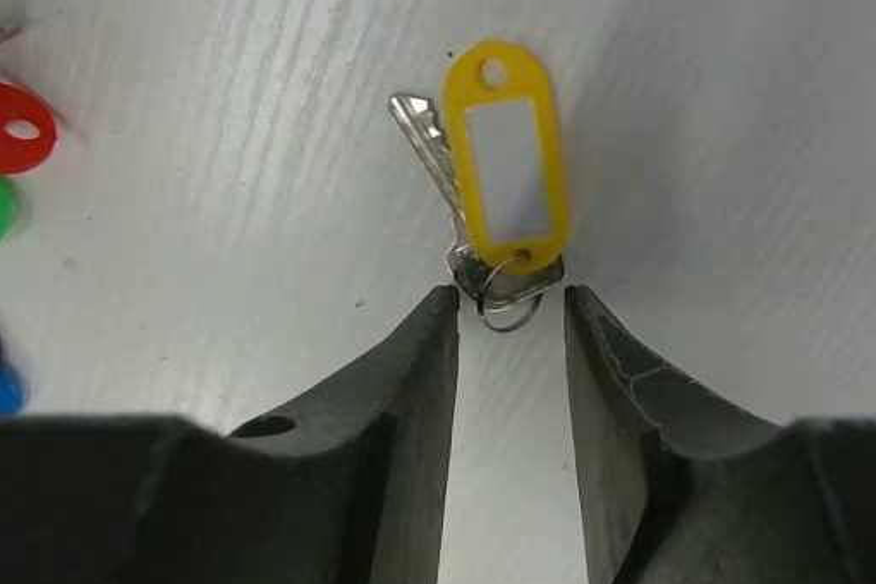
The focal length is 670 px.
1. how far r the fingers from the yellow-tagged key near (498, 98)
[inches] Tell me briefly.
From the fingertips, the distance to the yellow-tagged key near (498, 98) comes to 1.7 inches.
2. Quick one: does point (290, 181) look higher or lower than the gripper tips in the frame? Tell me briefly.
In the frame, point (290, 181) appears higher than the gripper tips.
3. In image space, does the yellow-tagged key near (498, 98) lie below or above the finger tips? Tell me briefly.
The yellow-tagged key near (498, 98) appears above the finger tips in the camera image.
